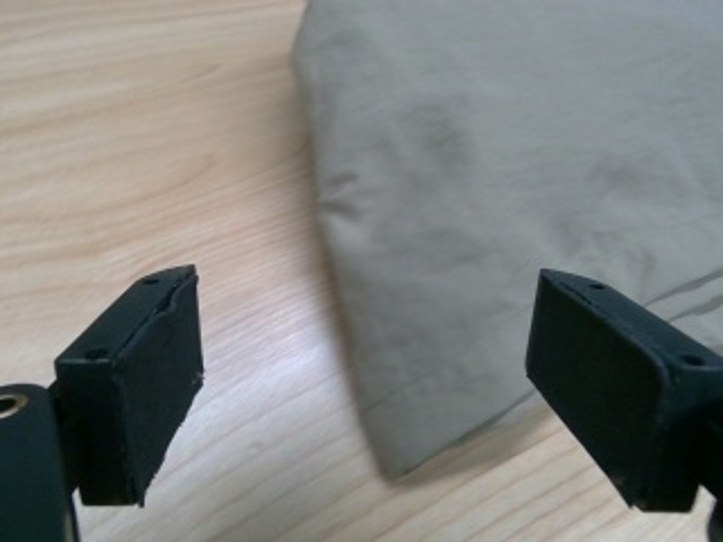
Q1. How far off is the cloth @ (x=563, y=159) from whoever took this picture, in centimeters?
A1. 16.3 cm

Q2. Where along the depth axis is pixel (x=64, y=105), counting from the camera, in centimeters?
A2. 20.0 cm

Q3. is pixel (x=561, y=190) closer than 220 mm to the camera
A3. Yep

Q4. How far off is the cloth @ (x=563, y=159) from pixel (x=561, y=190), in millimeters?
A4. 12 mm

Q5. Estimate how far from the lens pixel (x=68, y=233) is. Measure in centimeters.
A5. 16.3 cm

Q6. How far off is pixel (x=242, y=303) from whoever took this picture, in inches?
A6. 6.3 in

